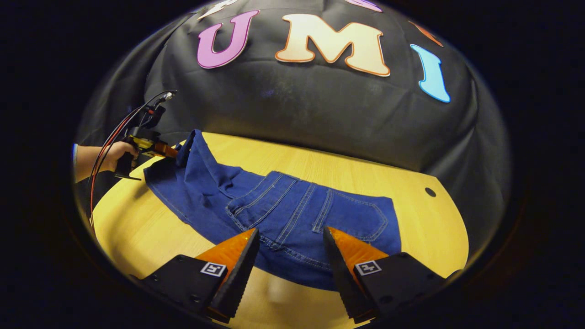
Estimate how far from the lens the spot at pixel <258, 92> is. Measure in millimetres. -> The depth is 420 millimetres.
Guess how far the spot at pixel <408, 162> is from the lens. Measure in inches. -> 17.3 inches or so.
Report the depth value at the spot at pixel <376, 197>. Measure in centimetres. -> About 27.8 centimetres.
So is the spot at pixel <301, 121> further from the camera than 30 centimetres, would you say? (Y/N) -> Y.
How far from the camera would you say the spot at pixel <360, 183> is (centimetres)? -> Estimated at 37.4 centimetres.
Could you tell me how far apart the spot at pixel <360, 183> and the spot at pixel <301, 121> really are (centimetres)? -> Around 29.0 centimetres.
